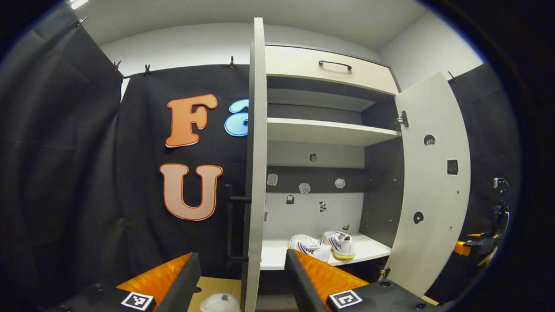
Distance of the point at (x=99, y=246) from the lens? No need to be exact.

41 cm.

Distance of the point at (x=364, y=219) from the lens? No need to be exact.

74 cm.

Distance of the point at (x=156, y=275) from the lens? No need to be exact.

8 cm.

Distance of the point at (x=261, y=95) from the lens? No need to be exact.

22 cm.

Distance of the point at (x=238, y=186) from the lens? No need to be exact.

83 cm.

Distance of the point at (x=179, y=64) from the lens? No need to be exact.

100 cm.

